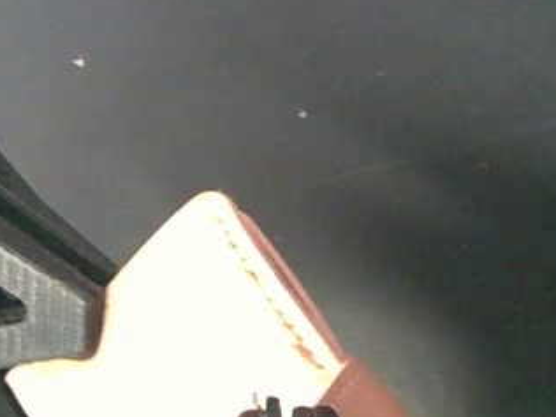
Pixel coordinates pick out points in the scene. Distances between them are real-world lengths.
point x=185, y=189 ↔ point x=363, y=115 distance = 90 millimetres
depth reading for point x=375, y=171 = 246 millimetres
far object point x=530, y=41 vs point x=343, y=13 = Point x=343, y=13
